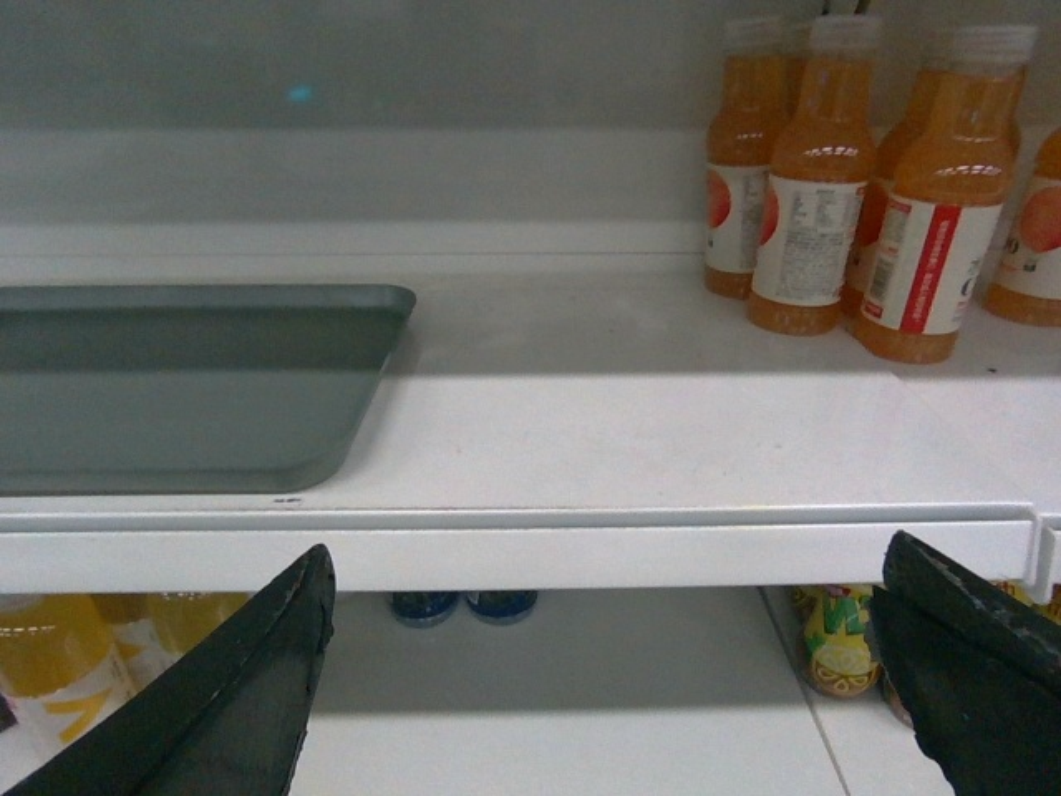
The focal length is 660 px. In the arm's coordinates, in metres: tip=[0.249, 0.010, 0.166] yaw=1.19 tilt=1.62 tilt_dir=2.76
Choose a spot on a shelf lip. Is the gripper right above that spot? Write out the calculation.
Shelf lip: pixel (547, 556)
Where the gripper would land: below the picture
Error right in the picture: about -0.011 m
Error up in the picture: about 0.156 m
Picture right, in the arm's axes = (cos(yaw), sin(yaw)) = (cos(1.19), sin(1.19)) = (0.372, 0.928)
Picture up, in the arm's axes = (-sin(yaw), cos(yaw)) = (-0.928, 0.372)
Move = error right * picture right + error up * picture up = -0.011 * (0.372, 0.928) + 0.156 * (-0.928, 0.372) = (-0.149, 0.048) m
Target = tip + move = (0.249, 0.010) + (-0.149, 0.048) = (0.100, 0.058) m
Length of the move = sqrt((-0.149)^2 + 0.048^2) = 0.157 m
Lined up (within 0.02 m)? 0.157 >= 0.02, so no
